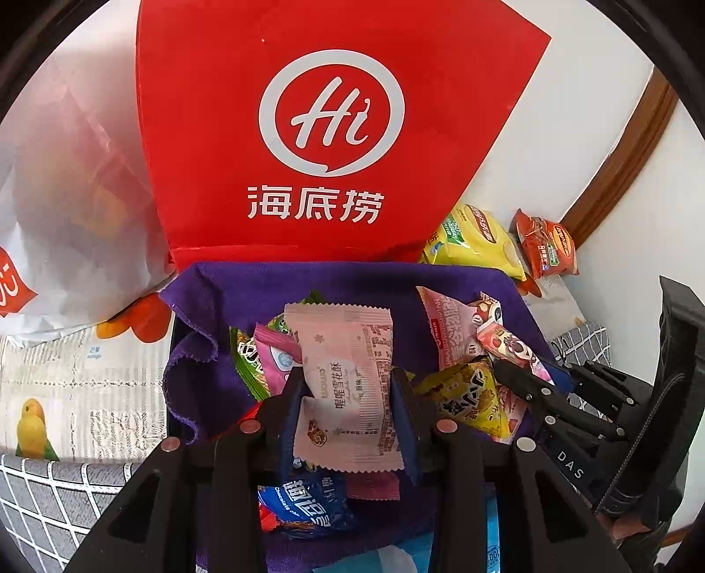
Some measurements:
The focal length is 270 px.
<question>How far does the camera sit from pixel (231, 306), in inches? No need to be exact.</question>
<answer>8</answer>
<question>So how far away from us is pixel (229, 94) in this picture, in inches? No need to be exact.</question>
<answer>4</answer>
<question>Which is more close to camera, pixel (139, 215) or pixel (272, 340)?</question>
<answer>pixel (272, 340)</answer>
